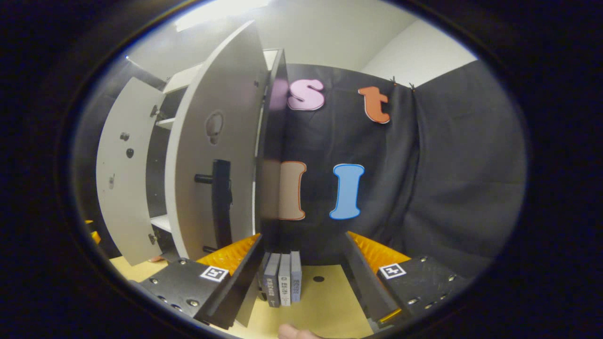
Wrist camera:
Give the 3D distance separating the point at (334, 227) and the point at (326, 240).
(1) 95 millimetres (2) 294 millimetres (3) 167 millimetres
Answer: (1)
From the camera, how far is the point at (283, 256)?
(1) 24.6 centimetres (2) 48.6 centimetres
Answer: (2)
